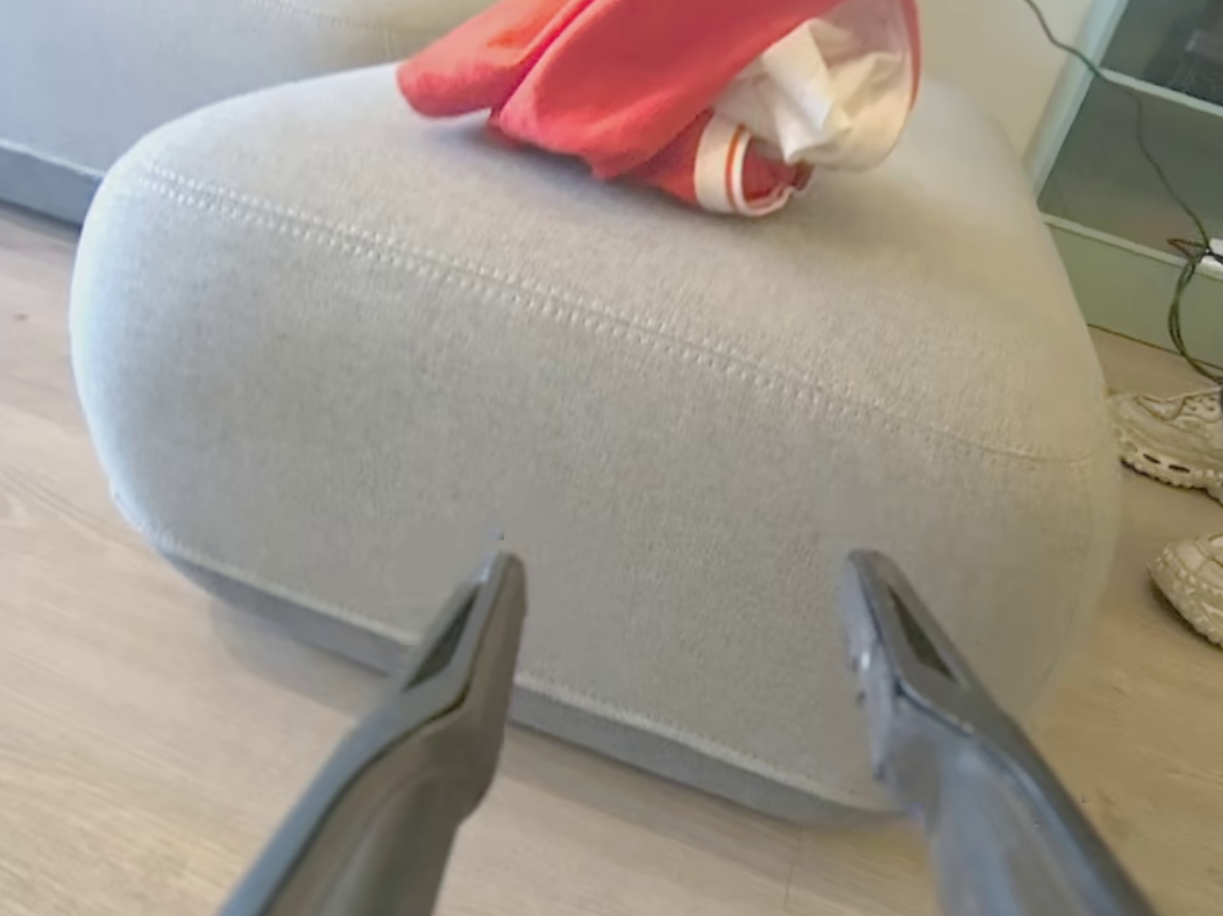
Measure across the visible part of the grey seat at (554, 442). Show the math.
True size ≈ 54.2 cm
Edge pixels: (90, 430), (1113, 458)
Size in the image = √((1113 − 90)² + (458 − 430)²) = 1023 px
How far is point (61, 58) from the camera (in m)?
0.764
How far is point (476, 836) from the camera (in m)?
0.503
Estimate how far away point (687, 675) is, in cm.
42.2
